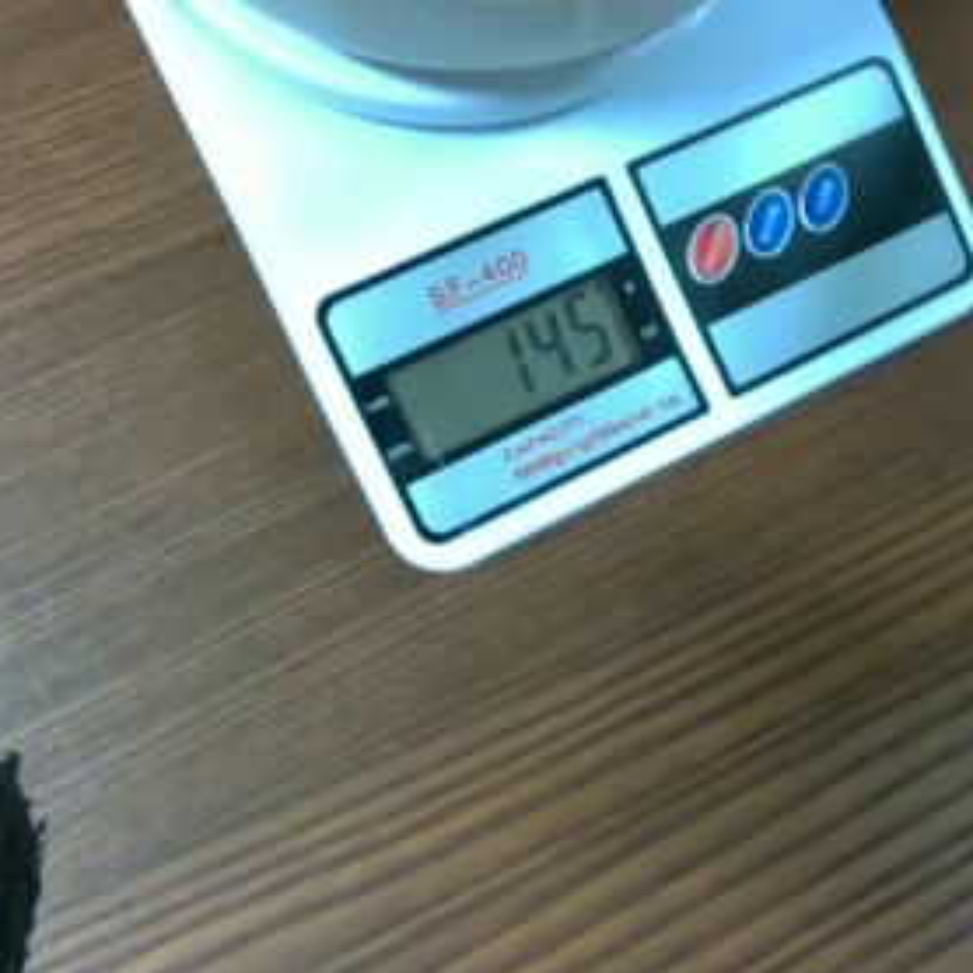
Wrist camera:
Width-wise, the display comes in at 21 mm.
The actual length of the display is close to 51 mm.
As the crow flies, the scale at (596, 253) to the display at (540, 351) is 24 mm.
